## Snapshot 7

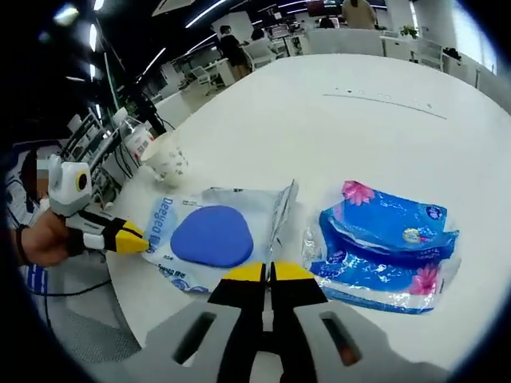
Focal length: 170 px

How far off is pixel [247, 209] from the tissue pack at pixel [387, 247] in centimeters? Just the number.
14.3
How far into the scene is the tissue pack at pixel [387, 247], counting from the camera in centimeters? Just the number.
9.4
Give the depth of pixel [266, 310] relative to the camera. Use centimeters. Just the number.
11.8
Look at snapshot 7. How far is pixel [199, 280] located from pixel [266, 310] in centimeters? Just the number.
7.6
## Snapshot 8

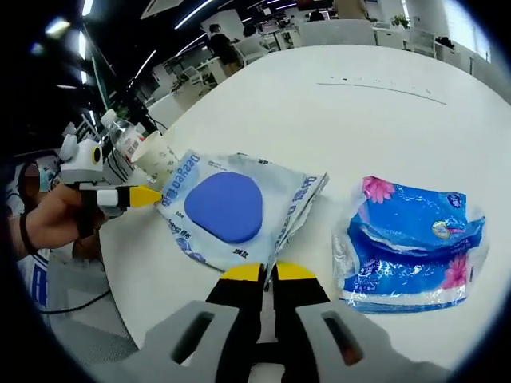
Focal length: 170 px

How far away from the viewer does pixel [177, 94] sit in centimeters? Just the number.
387.3
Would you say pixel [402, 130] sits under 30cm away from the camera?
Yes
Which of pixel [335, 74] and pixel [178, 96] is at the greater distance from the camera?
pixel [178, 96]
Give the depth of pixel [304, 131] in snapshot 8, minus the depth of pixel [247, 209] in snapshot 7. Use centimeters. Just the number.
2.9
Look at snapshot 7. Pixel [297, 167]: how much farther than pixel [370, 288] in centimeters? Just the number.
11.6
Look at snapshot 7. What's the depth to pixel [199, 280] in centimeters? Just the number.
14.8
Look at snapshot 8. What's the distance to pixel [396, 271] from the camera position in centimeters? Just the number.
7.6
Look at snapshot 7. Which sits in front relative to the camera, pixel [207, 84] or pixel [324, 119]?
pixel [324, 119]
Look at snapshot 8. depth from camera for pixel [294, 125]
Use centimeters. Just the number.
22.8
